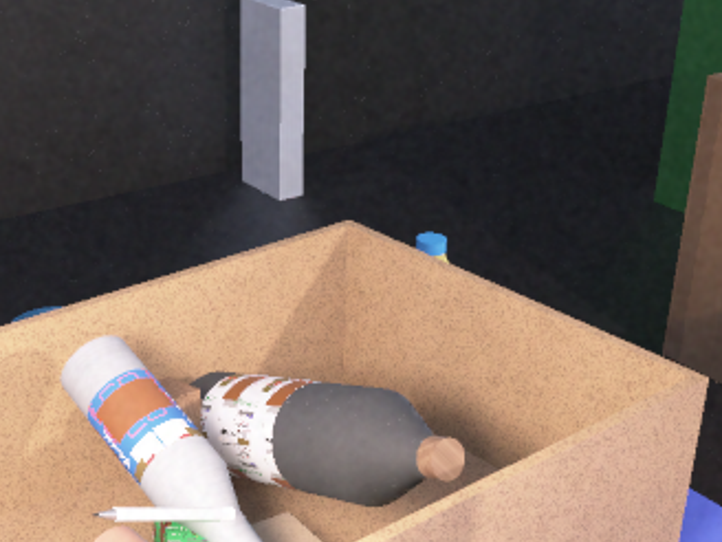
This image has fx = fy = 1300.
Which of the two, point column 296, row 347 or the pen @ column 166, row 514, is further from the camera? point column 296, row 347
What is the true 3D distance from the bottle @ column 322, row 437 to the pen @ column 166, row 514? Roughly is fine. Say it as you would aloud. one hundred thirty-one millimetres
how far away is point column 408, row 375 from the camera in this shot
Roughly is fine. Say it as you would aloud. one thousand two hundred twenty-four millimetres
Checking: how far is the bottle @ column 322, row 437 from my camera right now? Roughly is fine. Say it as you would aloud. nine hundred thirty-seven millimetres
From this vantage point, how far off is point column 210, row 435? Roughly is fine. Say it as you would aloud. one thousand sixty-five millimetres
